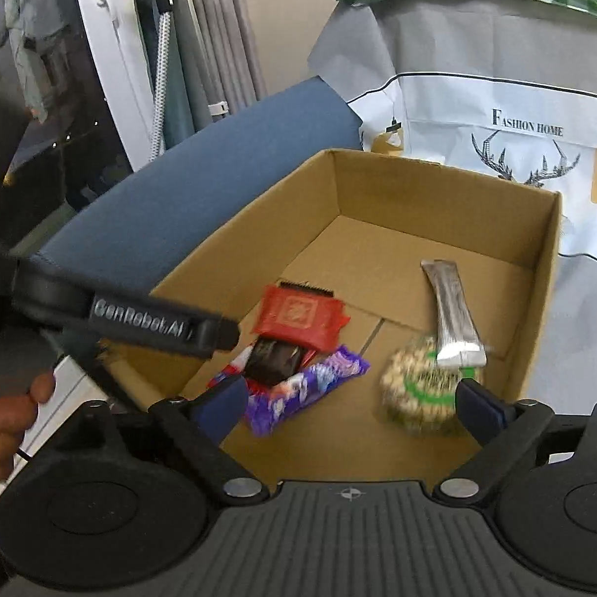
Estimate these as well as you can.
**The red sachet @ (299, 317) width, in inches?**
2.9 in

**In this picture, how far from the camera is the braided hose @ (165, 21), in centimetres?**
53.3 cm

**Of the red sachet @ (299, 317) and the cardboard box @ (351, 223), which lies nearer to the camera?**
the red sachet

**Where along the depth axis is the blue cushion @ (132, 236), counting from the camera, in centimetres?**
30.7 cm

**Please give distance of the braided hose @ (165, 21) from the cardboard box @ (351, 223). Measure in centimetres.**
61.4 cm

